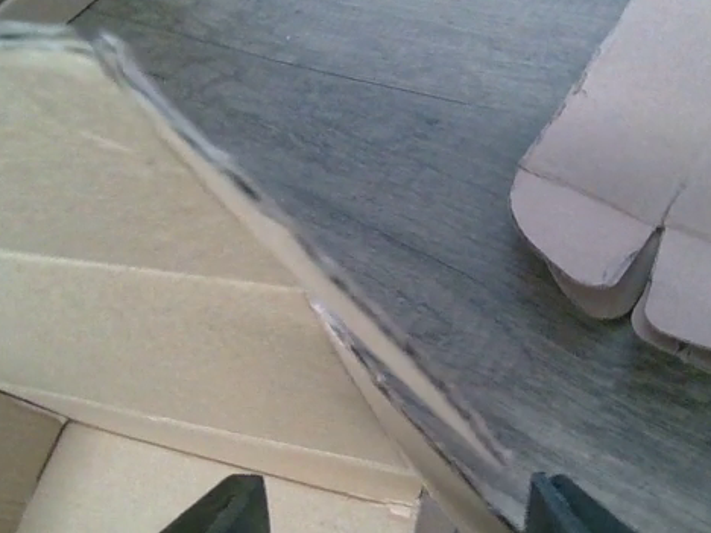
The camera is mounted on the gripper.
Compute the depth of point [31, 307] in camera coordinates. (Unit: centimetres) The depth is 15.1 centimetres.
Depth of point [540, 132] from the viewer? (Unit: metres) 0.262 metres or so.
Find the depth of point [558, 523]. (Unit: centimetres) About 7.4 centimetres from the camera.
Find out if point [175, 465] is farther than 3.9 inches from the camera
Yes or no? yes
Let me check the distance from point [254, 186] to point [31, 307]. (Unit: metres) About 0.159 metres apart.
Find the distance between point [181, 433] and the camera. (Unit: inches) I'd say 8.2 inches.
